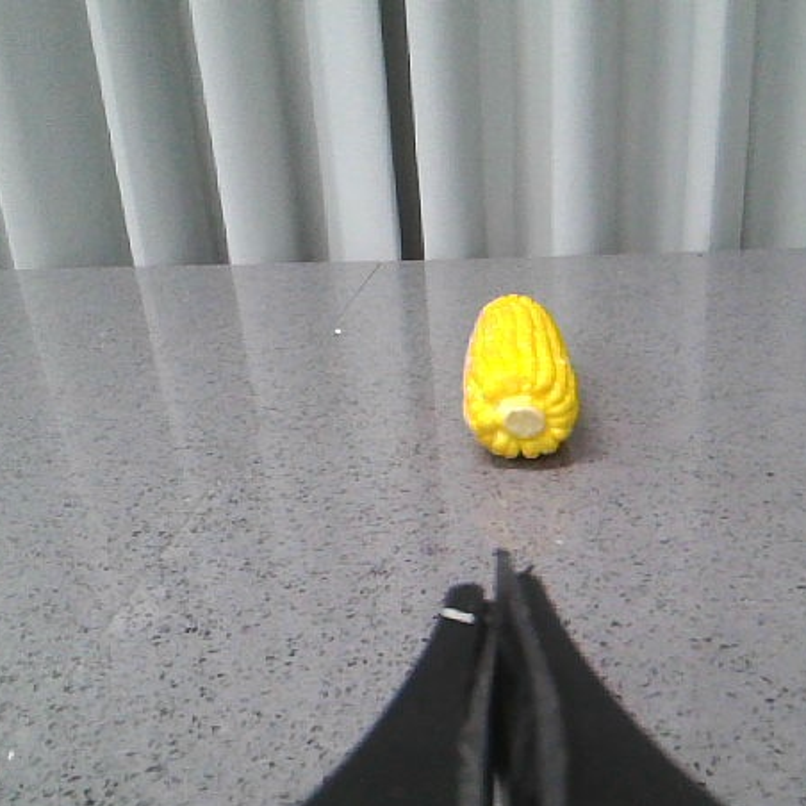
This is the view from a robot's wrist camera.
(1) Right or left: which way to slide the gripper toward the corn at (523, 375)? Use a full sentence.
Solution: Relative to the end effector, the corn at (523, 375) falls on the right.
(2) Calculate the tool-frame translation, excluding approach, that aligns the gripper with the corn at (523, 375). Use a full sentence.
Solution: The sideways and vertical offset from the gripper's axis to the corn at (523, 375) is 1.2 centimetres to the right and 4.6 centimetres down.
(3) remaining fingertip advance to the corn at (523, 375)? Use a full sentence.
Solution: Moving straight along its axis, the tool tip reaches the level of the corn at (523, 375) after 25.2 centimetres.
